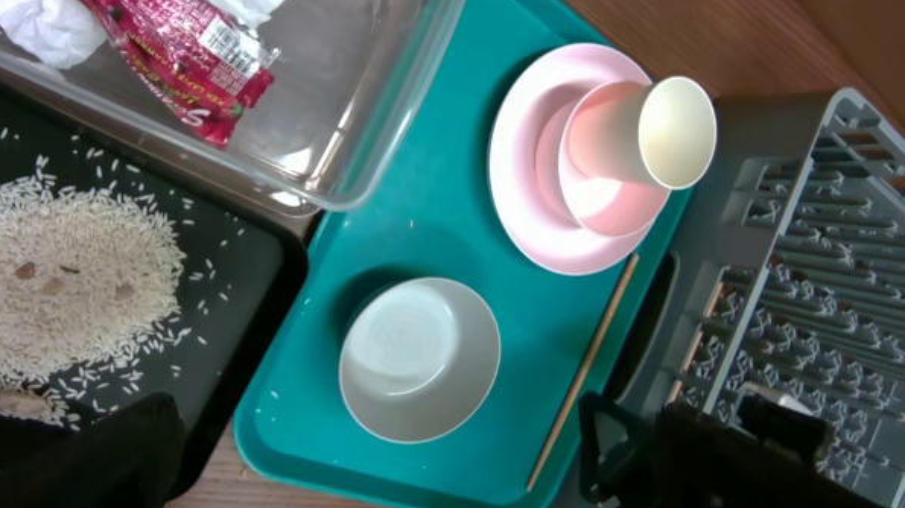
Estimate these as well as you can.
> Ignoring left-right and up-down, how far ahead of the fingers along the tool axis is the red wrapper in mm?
206mm.
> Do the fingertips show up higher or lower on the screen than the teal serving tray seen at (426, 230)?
Lower.
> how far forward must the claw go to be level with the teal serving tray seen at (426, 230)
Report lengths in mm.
275mm.
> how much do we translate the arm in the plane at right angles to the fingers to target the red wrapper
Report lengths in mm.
Left 117mm, up 46mm.
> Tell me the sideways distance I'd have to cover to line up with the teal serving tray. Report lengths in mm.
Right 5mm.
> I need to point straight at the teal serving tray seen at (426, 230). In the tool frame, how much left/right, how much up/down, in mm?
Right 5mm, down 84mm.
